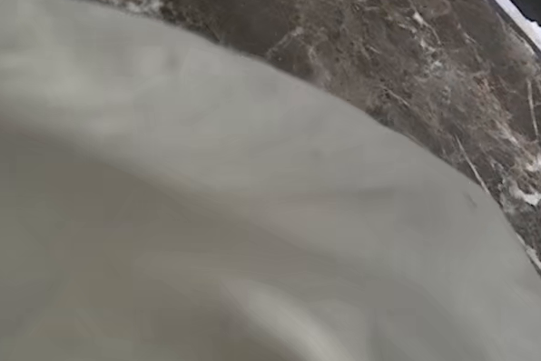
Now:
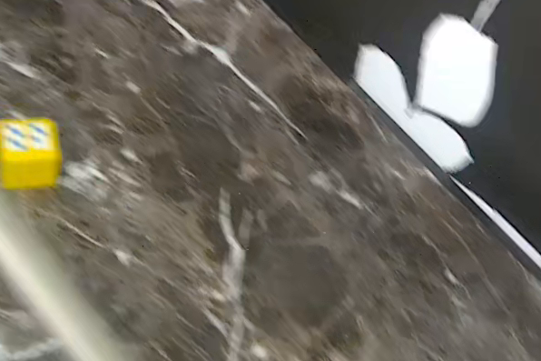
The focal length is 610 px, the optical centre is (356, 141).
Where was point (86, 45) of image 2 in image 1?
out of view
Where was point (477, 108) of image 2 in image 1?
out of view
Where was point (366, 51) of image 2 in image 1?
out of view
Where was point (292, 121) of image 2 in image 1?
out of view
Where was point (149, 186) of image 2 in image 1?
out of view
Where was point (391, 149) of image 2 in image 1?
out of view
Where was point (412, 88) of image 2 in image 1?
out of view
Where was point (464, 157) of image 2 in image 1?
out of view
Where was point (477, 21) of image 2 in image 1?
out of view
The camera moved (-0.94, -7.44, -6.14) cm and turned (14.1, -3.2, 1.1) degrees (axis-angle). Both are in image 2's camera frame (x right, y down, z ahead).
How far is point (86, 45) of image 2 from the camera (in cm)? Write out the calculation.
In image 1: out of view, so can't triangulate
Depth ≈ 46.6 cm
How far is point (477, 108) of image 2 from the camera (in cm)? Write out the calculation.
In image 1: out of view, so can't triangulate
Depth ≈ 53.4 cm
